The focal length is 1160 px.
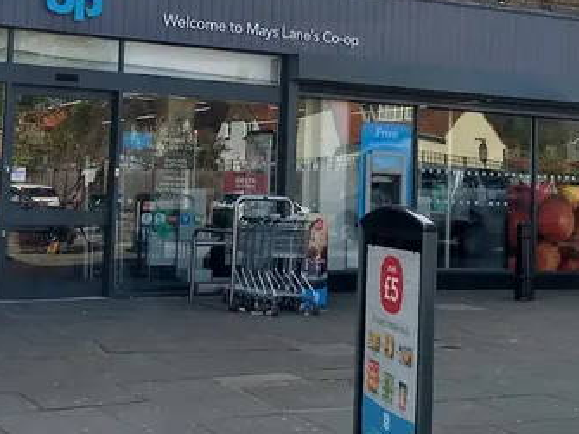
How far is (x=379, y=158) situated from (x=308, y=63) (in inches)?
66.2

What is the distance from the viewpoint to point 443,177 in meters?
15.5

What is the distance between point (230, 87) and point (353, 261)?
286 centimetres

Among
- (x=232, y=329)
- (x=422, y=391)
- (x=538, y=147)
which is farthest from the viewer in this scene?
(x=538, y=147)

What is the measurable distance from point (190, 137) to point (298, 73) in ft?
5.03

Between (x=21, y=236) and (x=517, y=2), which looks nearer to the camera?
(x=21, y=236)

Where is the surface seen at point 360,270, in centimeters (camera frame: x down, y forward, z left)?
(27, 593, -36)

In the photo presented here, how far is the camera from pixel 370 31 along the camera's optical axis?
14.4 metres

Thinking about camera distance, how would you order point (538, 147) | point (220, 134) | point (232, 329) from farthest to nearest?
point (538, 147) > point (220, 134) > point (232, 329)

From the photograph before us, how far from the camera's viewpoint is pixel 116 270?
13083 mm

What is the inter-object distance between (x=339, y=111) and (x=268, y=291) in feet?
9.86

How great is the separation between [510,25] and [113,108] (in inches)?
227

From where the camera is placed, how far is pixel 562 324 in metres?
12.9

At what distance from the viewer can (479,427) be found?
7.51 m

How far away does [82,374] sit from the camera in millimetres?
8764

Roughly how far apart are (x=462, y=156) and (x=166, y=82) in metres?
4.51

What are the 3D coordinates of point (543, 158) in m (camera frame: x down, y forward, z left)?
(-0.83, 16.23, -3.56)

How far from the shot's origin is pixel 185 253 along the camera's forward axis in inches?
533

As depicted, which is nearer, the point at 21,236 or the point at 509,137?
the point at 21,236

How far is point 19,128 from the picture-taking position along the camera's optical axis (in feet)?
40.6

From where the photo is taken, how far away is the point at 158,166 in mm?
13223

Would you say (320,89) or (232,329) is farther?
(320,89)

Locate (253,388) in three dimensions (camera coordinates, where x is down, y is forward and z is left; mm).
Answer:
(1221, 8488, 260)
